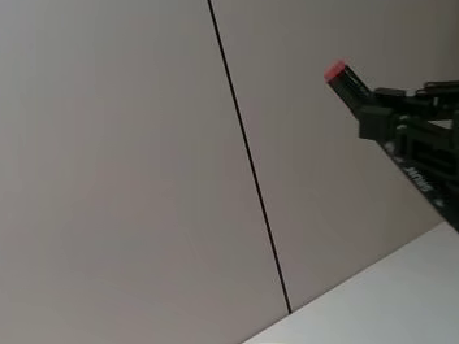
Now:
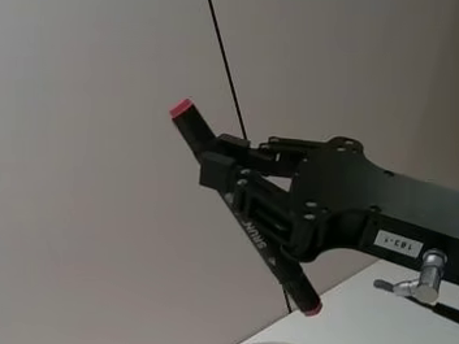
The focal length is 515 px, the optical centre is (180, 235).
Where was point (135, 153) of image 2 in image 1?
[135, 154]
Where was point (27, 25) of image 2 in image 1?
[27, 26]
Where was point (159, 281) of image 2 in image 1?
[159, 281]
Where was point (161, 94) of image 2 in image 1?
[161, 94]
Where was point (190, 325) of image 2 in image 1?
[190, 325]
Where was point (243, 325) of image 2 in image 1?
[244, 325]
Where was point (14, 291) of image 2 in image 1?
[15, 292]
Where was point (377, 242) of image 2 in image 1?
moved
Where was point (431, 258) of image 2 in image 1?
moved
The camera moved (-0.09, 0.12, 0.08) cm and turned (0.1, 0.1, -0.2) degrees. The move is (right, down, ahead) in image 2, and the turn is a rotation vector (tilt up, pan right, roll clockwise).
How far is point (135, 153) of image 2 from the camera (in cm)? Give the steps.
In image 1: (135, 154)
Lens distortion: small
Without the rotation = (135, 154) rotated by (-0.1, -0.1, 0.2) degrees = (134, 155)
Shift in y = 155 − 153 = 2 px, too small to triangulate
Depth by eye ≈ 50.0 cm
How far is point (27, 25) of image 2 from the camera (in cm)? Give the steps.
In image 1: (27, 26)
Lens distortion: small
Without the rotation = (27, 26) rotated by (-0.1, -0.1, 0.2) degrees = (27, 26)
Shift in y = 26 − 25 = 1 px, too small to triangulate
Depth by eye ≈ 43.8 cm
